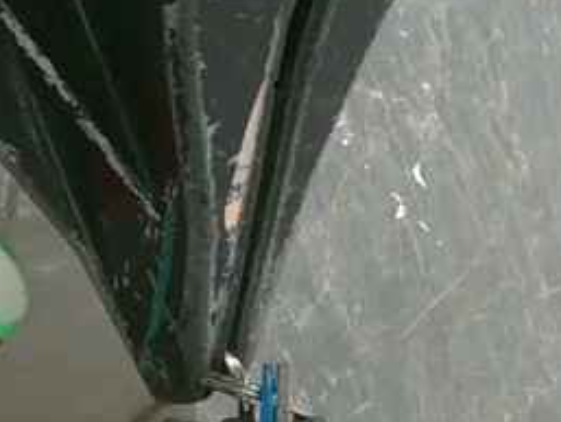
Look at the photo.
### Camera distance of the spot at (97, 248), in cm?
14.7 centimeters

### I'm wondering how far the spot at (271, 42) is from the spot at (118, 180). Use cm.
3.7 centimeters

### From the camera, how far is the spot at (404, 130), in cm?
41.7 centimeters

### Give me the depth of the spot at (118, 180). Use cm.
13.7 centimeters

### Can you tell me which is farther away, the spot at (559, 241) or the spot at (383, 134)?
the spot at (559, 241)

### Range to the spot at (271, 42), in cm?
11.1 centimeters

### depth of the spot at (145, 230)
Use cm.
13.6 centimeters

